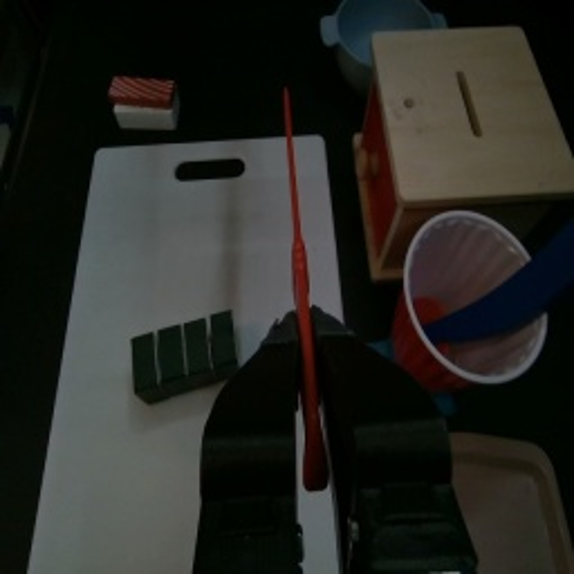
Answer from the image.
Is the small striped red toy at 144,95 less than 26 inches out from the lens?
Yes
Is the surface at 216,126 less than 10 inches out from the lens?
No
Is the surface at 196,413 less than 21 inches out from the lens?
Yes
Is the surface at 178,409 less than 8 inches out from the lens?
No
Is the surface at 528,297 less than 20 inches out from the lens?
Yes
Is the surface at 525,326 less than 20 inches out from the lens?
Yes
